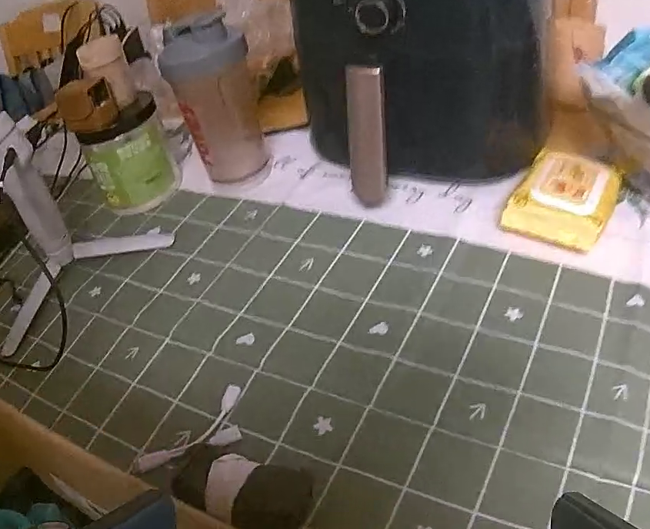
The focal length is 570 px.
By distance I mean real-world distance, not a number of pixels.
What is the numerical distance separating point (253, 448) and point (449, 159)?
0.335 metres

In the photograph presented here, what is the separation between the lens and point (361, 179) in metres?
0.527

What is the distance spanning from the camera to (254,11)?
0.783 m

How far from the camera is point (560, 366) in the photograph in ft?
1.304

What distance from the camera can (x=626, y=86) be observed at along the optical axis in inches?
17.01

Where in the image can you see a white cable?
(221, 438)

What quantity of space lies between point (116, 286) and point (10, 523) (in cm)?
33.4

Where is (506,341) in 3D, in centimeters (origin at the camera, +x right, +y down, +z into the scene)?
(13.8, 5.7, 42.3)

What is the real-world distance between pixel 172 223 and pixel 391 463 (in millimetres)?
375

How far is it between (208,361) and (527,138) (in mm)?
376

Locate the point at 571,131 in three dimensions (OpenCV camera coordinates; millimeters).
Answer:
(291, -169, 642)

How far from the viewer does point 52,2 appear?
122.5cm

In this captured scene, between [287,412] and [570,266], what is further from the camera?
[570,266]

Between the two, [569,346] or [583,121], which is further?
[583,121]

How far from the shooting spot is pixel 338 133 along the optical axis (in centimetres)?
60.0

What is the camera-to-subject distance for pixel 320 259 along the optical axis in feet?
1.741

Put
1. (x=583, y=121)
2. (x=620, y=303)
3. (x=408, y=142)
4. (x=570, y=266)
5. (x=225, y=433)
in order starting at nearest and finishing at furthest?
(x=225, y=433) → (x=620, y=303) → (x=570, y=266) → (x=408, y=142) → (x=583, y=121)

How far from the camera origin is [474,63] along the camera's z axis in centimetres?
48.4
